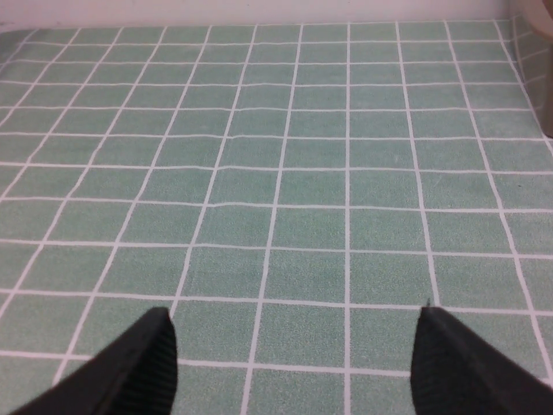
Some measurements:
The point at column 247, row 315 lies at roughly 29 cm from the camera.
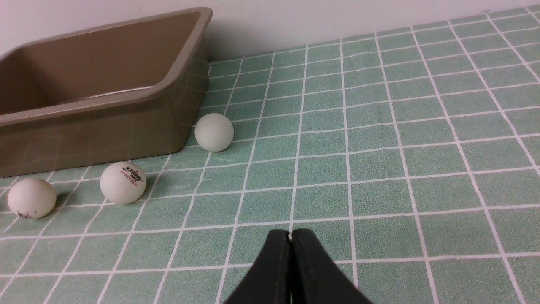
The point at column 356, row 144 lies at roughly 36 cm from the camera.
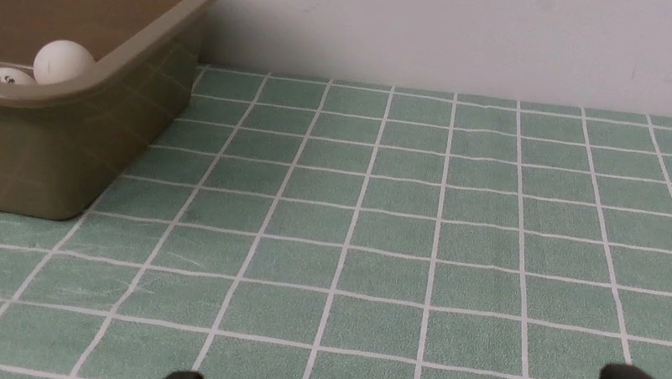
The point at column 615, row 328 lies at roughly 37 cm from the camera.
